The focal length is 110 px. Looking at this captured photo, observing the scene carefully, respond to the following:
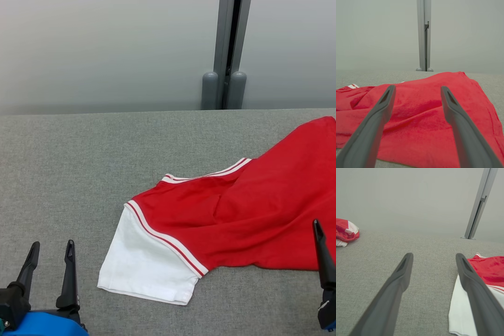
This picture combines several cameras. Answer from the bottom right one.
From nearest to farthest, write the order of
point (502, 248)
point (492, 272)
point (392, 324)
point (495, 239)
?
point (392, 324) < point (492, 272) < point (502, 248) < point (495, 239)

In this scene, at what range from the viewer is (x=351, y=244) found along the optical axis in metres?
0.344

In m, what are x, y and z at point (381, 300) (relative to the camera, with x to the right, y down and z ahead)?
(-0.021, 0.026, 0.067)

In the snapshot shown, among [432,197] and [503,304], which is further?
[432,197]

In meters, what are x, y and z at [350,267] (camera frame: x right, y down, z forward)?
(-0.145, 0.032, 0.265)

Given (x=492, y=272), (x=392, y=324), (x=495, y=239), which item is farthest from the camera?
(x=495, y=239)

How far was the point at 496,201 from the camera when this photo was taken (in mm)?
585

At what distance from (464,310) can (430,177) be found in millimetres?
617

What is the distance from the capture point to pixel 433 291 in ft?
0.698

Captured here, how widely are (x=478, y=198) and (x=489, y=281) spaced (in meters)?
0.551

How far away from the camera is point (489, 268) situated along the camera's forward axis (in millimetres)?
255

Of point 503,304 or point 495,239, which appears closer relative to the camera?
point 503,304

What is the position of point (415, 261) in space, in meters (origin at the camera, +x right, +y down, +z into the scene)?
(-0.009, 0.023, 0.283)

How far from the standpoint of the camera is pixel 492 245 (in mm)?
382

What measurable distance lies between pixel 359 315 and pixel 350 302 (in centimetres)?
2.9

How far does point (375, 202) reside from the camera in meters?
0.676

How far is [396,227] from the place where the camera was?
29.33 inches

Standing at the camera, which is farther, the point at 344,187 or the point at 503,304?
the point at 344,187

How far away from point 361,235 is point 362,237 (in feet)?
0.046

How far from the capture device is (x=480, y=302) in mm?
59

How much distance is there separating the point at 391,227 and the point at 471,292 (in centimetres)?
73.5

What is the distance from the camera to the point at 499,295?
18.1cm

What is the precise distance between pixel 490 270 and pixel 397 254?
23.2cm
